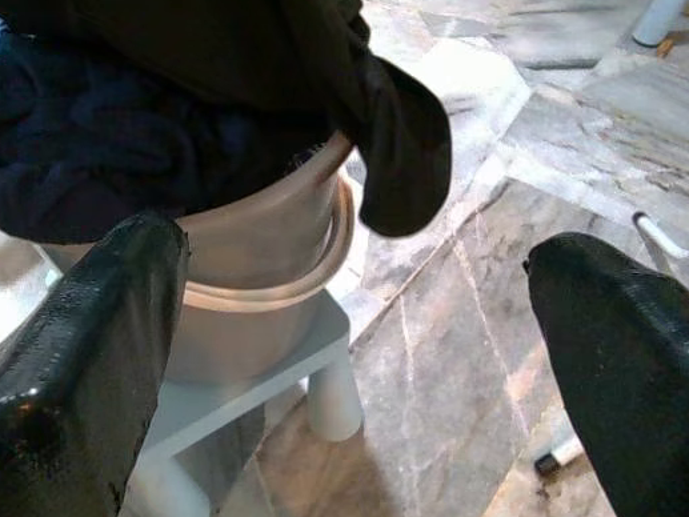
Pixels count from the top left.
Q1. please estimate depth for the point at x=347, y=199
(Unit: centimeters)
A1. That's 47.4 cm.

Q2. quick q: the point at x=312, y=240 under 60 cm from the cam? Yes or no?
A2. yes

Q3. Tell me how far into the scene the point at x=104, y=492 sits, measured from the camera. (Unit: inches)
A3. It's about 2.7 in away.

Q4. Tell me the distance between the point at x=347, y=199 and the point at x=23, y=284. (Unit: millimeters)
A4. About 715 mm apart.

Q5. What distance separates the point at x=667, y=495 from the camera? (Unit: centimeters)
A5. Maybe 7.0 cm.

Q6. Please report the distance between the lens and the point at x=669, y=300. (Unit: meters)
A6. Estimated at 0.074 m.

